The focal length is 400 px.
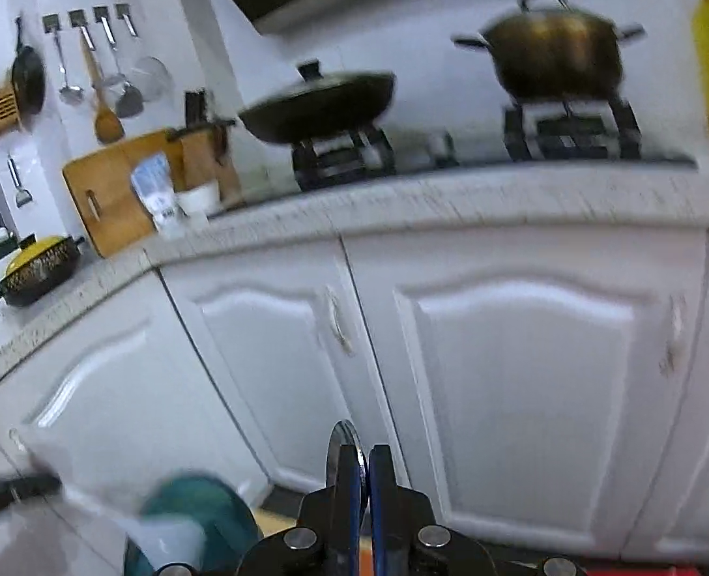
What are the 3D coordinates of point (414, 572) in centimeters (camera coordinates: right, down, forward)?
(1.2, 5.6, 6.5)

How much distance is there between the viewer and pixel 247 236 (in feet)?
1.856

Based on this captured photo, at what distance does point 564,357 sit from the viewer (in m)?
0.444

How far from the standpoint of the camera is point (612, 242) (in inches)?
14.01

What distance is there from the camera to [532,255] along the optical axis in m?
0.411

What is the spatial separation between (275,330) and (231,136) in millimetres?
721

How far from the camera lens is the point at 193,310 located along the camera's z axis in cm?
77.0

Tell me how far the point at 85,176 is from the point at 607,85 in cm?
112.1

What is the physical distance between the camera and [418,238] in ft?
1.541

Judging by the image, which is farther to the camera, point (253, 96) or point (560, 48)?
point (253, 96)

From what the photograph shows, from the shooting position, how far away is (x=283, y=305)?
636 mm

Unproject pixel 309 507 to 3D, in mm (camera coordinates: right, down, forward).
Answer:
(-11, 50, 82)

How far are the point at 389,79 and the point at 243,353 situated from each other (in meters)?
0.603

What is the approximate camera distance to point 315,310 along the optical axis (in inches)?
23.92

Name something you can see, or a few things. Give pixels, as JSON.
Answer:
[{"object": "spoon", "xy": [343, 433]}, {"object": "teal bowl", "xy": [199, 511]}]

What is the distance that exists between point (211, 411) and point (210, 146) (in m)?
0.683

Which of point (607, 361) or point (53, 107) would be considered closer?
point (607, 361)

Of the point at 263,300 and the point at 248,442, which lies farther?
the point at 248,442
